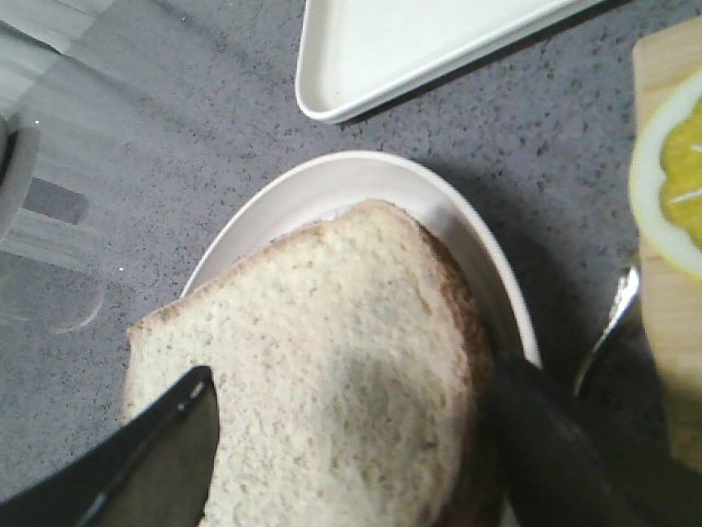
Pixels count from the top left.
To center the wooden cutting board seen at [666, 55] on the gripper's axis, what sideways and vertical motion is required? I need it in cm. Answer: Right: 7.7 centimeters; up: 6.9 centimeters
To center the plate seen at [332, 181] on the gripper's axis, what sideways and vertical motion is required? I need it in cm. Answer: Left: 1.0 centimeters; up: 2.2 centimeters
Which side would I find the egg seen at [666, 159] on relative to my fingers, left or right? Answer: Right
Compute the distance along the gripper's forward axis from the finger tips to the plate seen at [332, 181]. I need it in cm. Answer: 11.0 centimeters
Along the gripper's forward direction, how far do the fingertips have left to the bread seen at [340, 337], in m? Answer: 0.027 meters
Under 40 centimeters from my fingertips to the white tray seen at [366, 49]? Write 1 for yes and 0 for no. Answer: 1
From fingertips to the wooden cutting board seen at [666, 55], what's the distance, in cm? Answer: 11.3 centimeters
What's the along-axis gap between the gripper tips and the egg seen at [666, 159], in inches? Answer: 1.1 inches
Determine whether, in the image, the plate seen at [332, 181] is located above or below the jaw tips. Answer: Above
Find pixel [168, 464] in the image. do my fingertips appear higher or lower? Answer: Higher
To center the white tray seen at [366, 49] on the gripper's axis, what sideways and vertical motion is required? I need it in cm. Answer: Right: 0.5 centimeters; up: 7.0 centimeters
